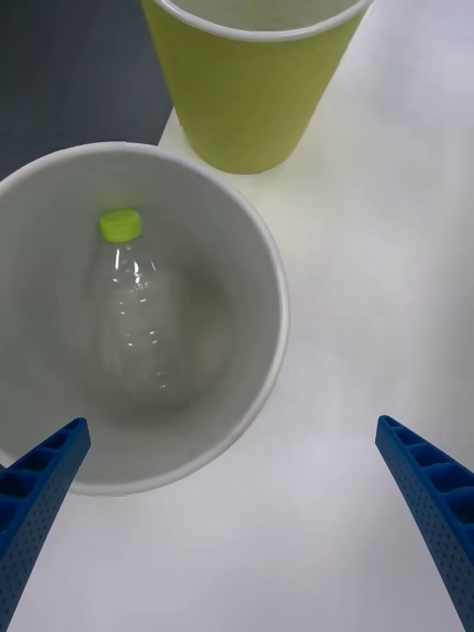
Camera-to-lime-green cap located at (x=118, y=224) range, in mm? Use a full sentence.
From the lens, the lime-green cap located at (x=118, y=224) is about 293 mm away.
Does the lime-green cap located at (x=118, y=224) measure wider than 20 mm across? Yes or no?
Yes
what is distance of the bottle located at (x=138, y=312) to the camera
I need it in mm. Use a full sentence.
The camera's distance to the bottle located at (x=138, y=312) comes out to 403 mm.
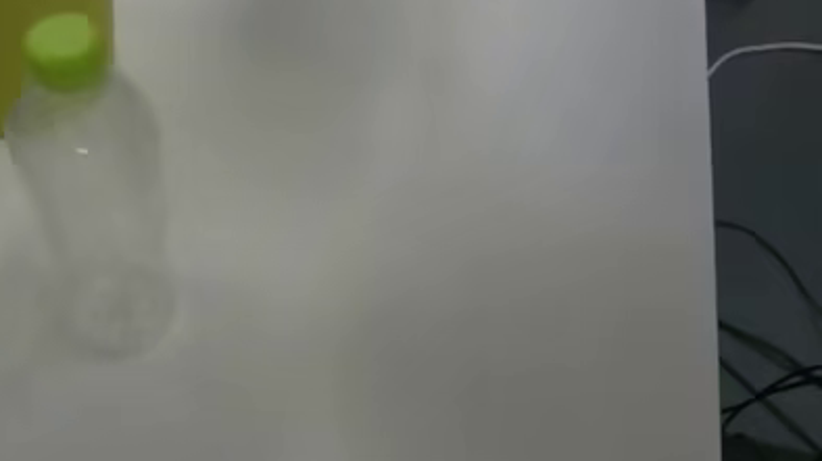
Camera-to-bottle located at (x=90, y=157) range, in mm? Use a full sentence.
From the lens, the bottle located at (x=90, y=157) is about 333 mm away.
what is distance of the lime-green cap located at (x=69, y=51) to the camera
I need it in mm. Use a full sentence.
The camera's distance to the lime-green cap located at (x=69, y=51) comes out to 307 mm.
